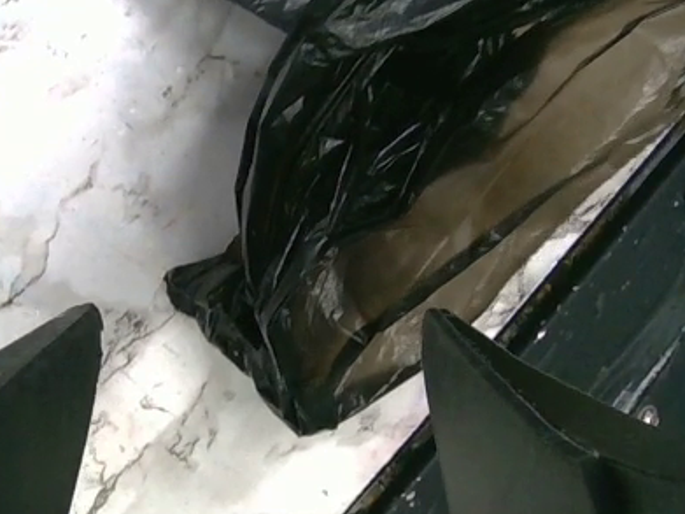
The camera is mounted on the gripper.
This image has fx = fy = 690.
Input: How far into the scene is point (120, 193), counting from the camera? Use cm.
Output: 21.7 cm
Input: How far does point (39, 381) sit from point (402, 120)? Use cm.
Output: 11.1 cm
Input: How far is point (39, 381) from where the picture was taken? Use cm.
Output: 11.0 cm
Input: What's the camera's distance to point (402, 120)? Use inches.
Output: 7.1 in
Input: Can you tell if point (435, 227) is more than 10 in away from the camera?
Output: no
